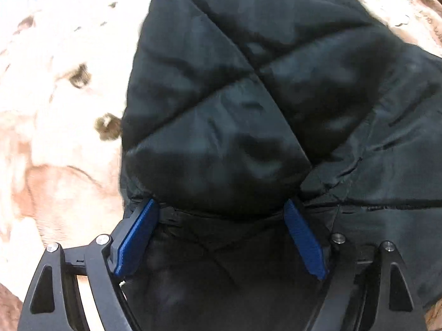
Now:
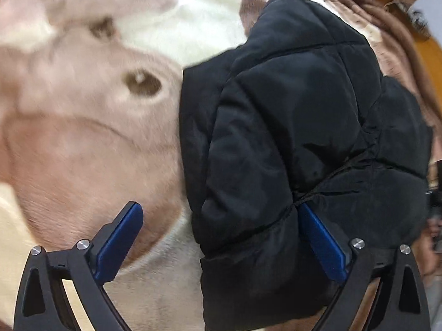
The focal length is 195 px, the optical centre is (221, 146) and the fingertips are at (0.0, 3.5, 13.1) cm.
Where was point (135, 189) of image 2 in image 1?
[105, 225]
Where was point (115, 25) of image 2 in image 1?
[88, 71]
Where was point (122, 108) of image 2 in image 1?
[95, 155]
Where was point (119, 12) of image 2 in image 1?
[91, 57]
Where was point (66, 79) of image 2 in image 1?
[58, 133]
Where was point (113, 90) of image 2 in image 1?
[88, 137]
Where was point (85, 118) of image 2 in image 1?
[72, 167]
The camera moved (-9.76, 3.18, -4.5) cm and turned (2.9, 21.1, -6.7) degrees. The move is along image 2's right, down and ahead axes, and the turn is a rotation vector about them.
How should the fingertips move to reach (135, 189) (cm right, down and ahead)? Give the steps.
Same point in image 1: (105, 225)
Lens distortion: too large to triangulate
Depth by eye ≈ 13.9 cm
Right of the camera ≈ -6.7 cm
Down from the camera ≈ 3.3 cm
From the fingertips = (right, down, depth) - fingertips = (-6.7, 3.3, 13.9) - (0.0, 3.5, 13.1) = (-6.7, -0.2, 0.8) cm
Between the fingers? no
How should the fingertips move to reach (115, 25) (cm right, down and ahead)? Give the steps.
Same point in image 1: (88, 71)
Lens distortion: too large to triangulate
Depth by eye ≈ 17.5 cm
Right of the camera ≈ -12.9 cm
Down from the camera ≈ -14.7 cm
From the fingertips = (right, down, depth) - fingertips = (-12.9, -14.7, 17.5) - (0.0, 3.5, 13.1) = (-12.9, -18.2, 4.4) cm
Between the fingers? no
